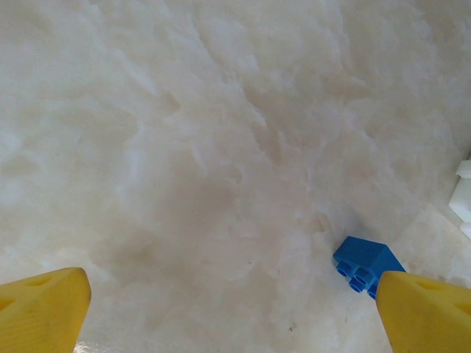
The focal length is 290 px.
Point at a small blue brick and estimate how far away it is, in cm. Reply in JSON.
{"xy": [366, 262], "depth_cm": 17.2}
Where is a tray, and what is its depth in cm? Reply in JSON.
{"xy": [464, 198], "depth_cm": 23.0}
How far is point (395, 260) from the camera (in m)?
0.174
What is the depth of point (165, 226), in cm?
15.7
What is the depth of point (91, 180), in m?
0.145
